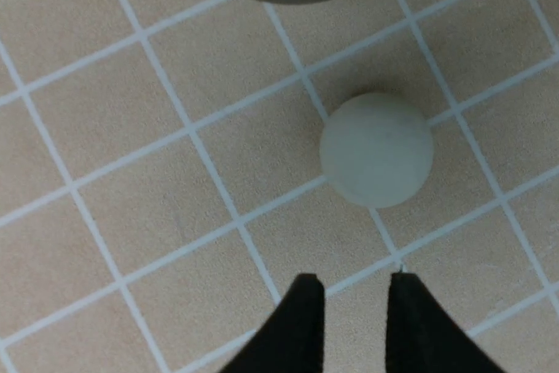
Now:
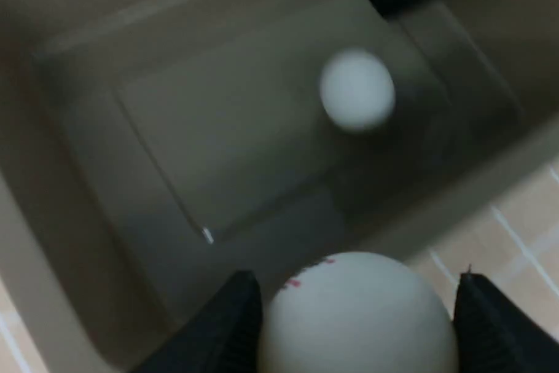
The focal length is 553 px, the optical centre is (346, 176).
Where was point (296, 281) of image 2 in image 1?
moved
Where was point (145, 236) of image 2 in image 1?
out of view
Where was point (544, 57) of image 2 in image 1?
out of view
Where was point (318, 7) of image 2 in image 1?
out of view
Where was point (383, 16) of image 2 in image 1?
moved
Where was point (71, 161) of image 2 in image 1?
out of view
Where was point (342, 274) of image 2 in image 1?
moved
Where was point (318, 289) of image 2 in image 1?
moved
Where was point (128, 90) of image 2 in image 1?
out of view
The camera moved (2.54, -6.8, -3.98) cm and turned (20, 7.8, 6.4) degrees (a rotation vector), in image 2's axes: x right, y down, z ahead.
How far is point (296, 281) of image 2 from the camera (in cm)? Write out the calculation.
In image 1: it moved, so can't triangulate
Depth by eye ≈ 10.9 cm
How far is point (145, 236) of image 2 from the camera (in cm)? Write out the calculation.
In image 1: out of view, so can't triangulate
Depth by eye ≈ 27.7 cm
